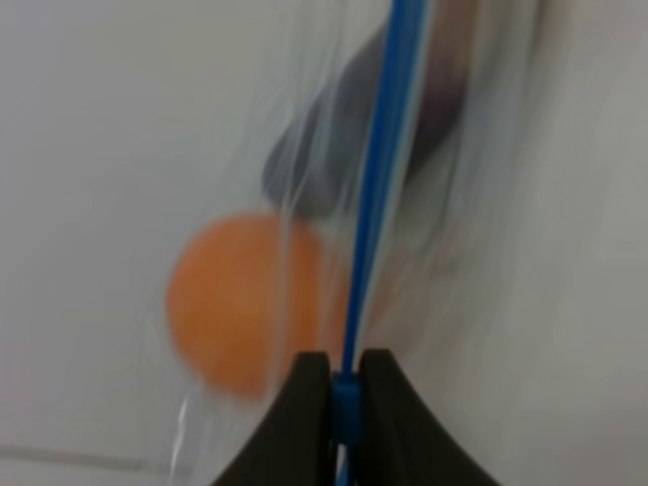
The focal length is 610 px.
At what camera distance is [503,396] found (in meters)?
0.199

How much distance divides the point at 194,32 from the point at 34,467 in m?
0.275

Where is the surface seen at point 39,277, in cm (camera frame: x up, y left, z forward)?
(-2.2, 16.5, 36.3)

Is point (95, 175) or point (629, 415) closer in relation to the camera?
point (629, 415)

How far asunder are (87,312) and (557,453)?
27.7cm

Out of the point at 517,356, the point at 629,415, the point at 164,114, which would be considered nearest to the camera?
the point at 629,415

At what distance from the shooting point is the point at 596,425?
0.162m

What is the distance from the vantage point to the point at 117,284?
1.167 ft

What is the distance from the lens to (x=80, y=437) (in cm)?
37.0

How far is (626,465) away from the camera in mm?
152

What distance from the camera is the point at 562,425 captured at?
0.172 m

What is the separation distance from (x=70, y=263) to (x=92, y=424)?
96 mm

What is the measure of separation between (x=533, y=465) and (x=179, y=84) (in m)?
0.264

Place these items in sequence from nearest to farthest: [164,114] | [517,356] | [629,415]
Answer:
[629,415] < [517,356] < [164,114]

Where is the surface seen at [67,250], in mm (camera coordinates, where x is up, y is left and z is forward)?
(-6, 148, 360)

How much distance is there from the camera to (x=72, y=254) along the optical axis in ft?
1.180

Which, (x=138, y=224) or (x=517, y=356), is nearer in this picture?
(x=517, y=356)

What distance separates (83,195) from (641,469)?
0.314m

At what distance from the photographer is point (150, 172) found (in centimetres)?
34.7

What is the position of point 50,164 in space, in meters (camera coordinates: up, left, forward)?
(0.043, 0.158, 0.360)

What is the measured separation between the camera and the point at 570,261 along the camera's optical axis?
18.8 cm

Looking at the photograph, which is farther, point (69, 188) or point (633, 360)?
point (69, 188)
